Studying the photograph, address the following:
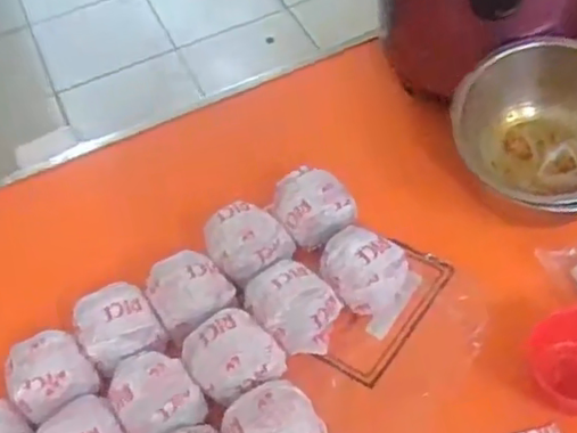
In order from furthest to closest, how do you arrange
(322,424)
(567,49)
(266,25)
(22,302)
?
(266,25) > (22,302) > (567,49) > (322,424)

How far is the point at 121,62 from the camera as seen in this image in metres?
2.55

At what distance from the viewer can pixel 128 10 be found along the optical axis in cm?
267.3

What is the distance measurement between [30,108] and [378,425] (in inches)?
86.01

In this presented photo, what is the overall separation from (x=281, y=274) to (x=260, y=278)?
0.090 ft

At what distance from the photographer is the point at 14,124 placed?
2.47 metres

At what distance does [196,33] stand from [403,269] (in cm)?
205.7

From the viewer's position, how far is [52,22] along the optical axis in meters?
2.69

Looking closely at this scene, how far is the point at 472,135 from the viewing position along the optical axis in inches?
26.65

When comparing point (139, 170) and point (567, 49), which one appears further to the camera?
point (139, 170)

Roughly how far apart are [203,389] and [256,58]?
1.82 metres

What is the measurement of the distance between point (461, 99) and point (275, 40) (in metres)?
1.74

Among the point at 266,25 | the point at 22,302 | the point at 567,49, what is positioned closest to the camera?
the point at 567,49

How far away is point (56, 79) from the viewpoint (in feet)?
8.39

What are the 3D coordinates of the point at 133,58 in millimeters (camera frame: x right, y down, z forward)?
(-533, -546, 2575)

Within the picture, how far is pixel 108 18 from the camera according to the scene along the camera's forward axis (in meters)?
2.67

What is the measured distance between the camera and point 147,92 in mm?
2374

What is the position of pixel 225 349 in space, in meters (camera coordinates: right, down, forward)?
(-0.053, 0.114, 0.602)

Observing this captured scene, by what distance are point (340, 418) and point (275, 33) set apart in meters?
1.97

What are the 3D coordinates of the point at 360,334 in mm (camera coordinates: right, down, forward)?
(67, 110, 644)

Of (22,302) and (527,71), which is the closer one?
(527,71)

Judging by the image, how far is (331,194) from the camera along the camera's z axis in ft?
2.23

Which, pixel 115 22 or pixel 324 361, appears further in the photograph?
pixel 115 22
